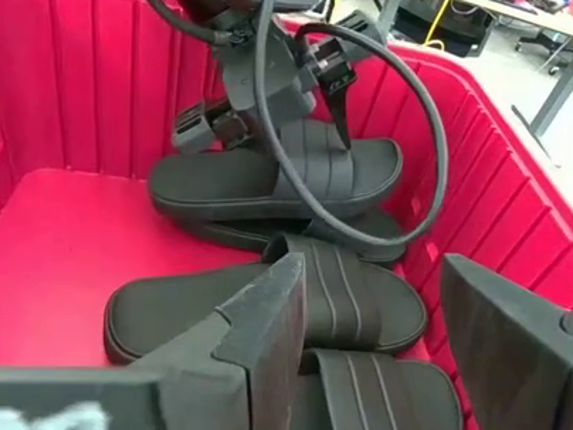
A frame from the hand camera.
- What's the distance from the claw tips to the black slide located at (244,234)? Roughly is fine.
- About 0.34 meters.
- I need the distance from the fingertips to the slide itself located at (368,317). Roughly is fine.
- About 0.28 meters.
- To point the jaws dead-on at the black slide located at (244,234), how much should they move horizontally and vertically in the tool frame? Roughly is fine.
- Left 0.09 meters, then down 0.13 meters.
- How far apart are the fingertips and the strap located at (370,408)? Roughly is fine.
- About 0.23 meters.
